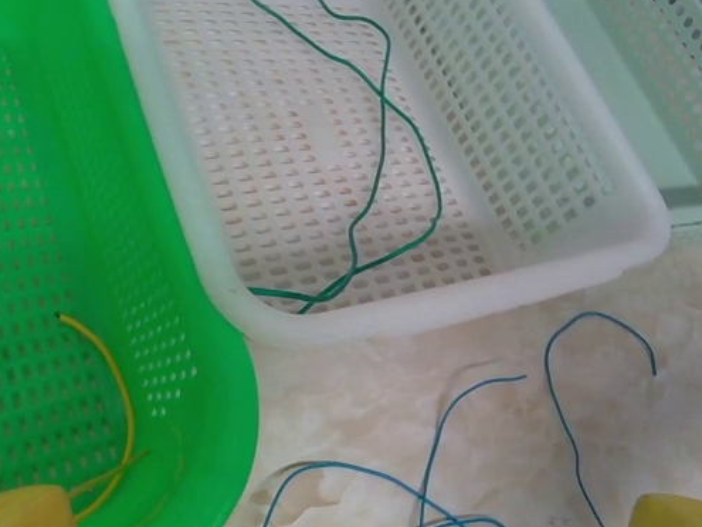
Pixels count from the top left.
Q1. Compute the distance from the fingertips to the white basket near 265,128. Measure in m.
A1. 0.321 metres

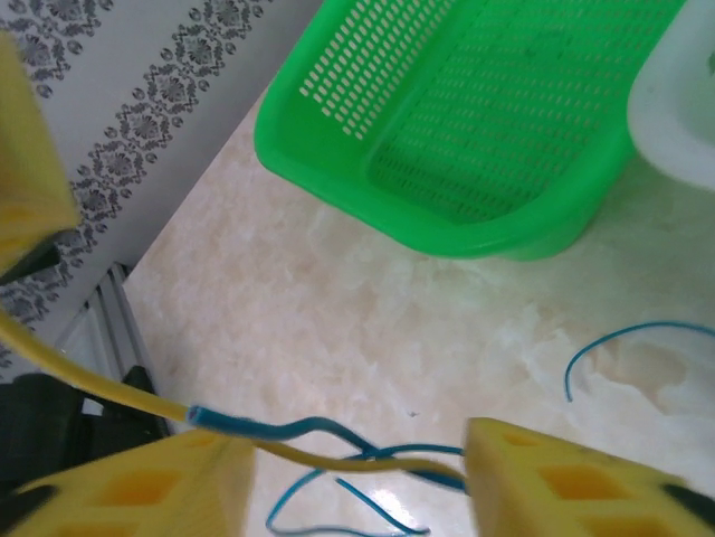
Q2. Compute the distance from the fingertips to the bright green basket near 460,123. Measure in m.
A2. 0.298 metres

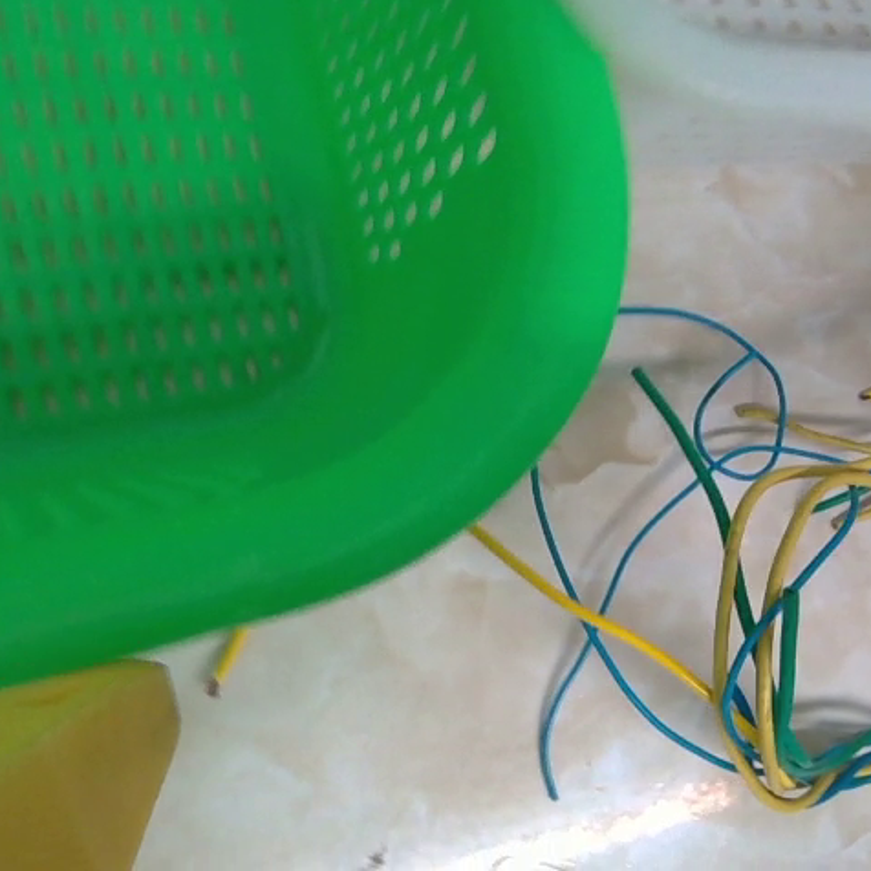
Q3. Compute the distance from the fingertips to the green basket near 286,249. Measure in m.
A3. 0.143 metres

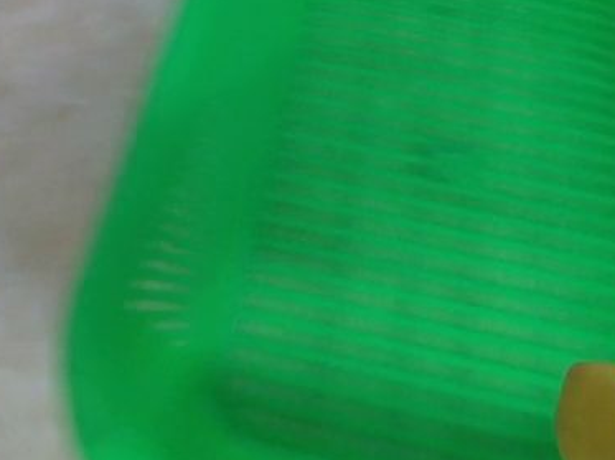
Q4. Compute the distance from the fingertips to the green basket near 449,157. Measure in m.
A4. 0.256 metres

